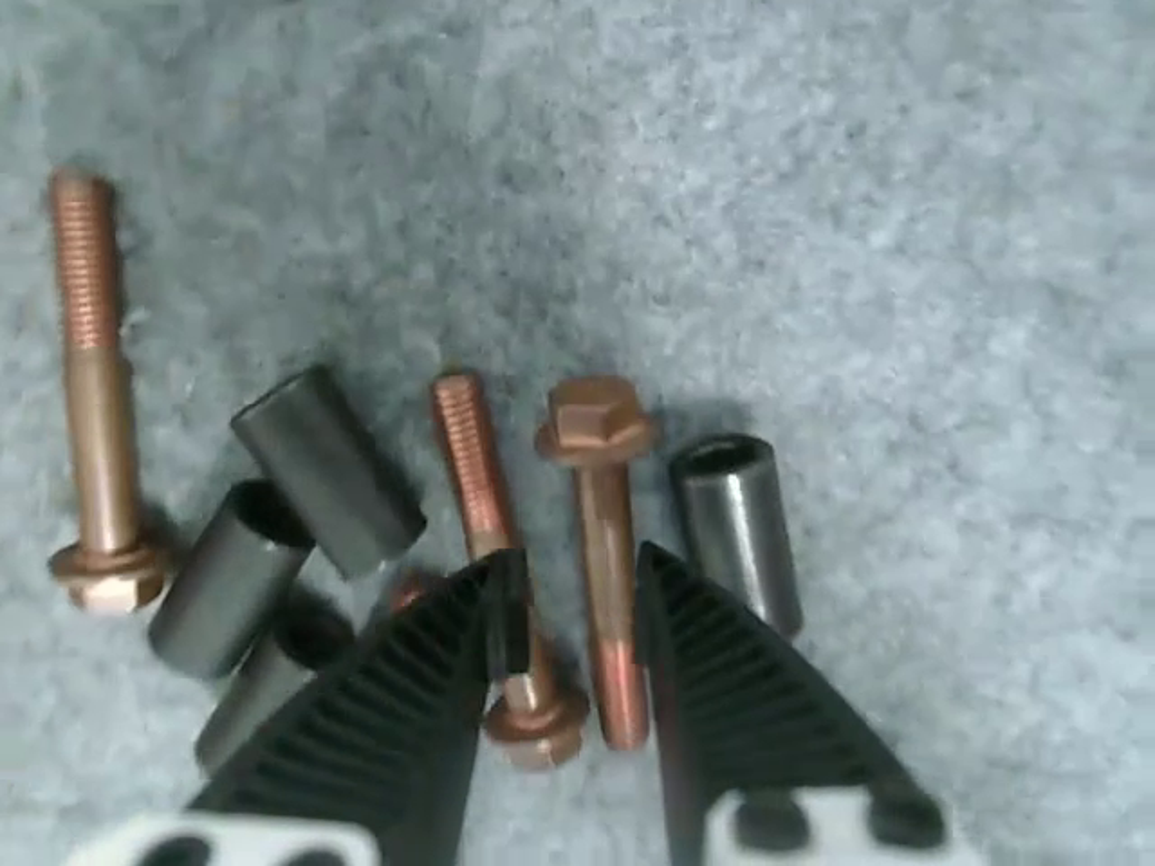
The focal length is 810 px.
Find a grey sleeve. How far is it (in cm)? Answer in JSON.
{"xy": [740, 527], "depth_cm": 13.4}
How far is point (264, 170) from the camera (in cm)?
13.5
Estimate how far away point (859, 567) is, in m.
0.152
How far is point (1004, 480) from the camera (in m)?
0.145
